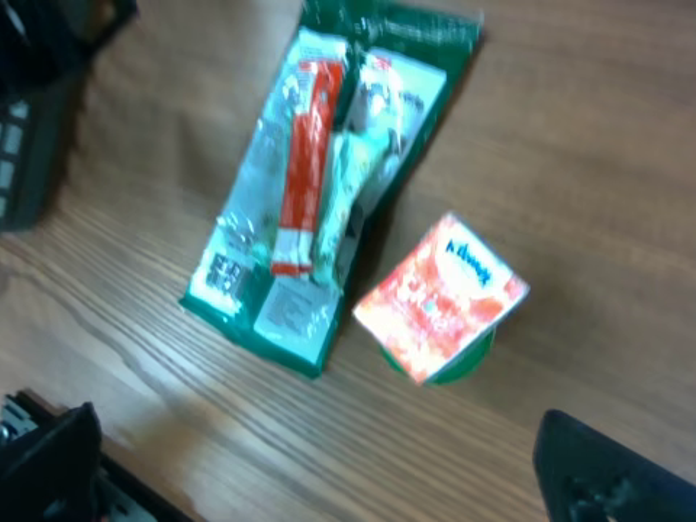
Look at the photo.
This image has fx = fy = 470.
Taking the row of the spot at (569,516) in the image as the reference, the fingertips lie above it.
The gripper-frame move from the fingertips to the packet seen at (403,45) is 6.1 cm to the right, 7.2 cm up and 30.6 cm forward.
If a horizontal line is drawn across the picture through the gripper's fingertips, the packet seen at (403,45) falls above it.
